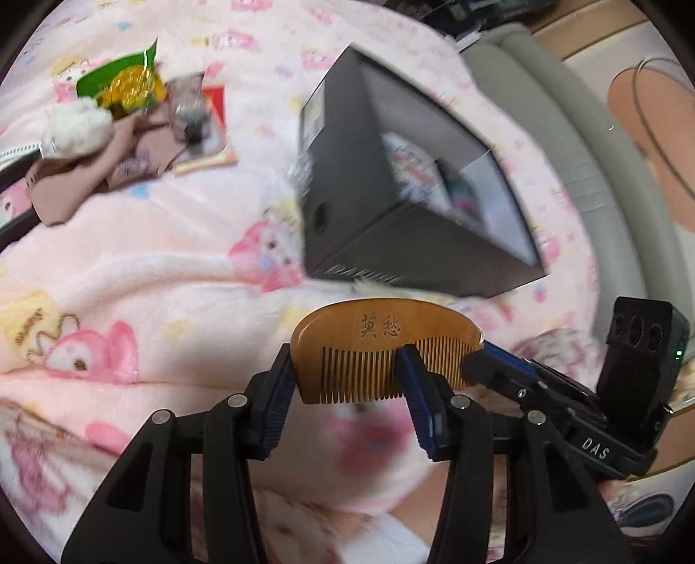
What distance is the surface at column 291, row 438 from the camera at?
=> I'd estimate 12.2 cm.
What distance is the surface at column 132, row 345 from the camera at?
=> I'd estimate 10.4 cm.
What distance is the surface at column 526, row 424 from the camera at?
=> I'd estimate 6.1 cm.
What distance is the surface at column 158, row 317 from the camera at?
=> I'd estimate 11.6 cm.
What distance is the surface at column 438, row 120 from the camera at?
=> I'd estimate 31.6 cm.
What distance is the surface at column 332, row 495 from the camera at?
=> I'd estimate 11.9 cm.
